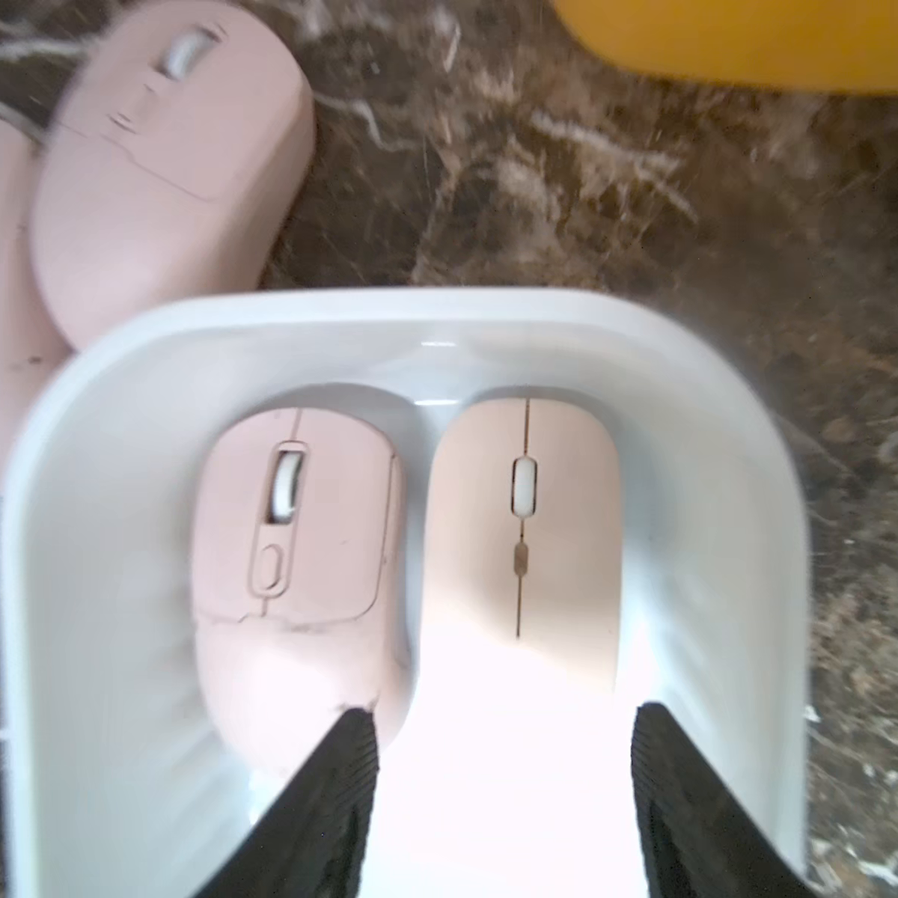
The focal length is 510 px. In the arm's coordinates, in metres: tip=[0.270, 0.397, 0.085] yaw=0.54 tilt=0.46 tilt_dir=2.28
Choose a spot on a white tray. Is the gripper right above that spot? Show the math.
White tray: at (80, 631)
Going straight down, the gripper lands at: (517, 659)
Offset right in the image ≈ -0.105 m
Offset up in the image ≈ 0.008 m
Image right, in the arm's axes = (cos(yaw), sin(yaw)) = (cos(0.54), sin(0.54)) = (0.858, 0.514)
Image up, in the arm's axes = (-sin(yaw), cos(yaw)) = (-0.514, 0.858)
Move = offset right × image right + offset up × image up = -0.105 × (0.858, 0.514) + 0.008 × (-0.514, 0.858) = (-0.094, -0.047) m
New position = tip + move = (0.270, 0.397) + (-0.094, -0.047) = (0.176, 0.350) m
Distance to move = √((-0.094)² + (-0.047)²) = 0.105 m
Lined up (within 0.02 m)? 0.105 ≥ 0.02, so no
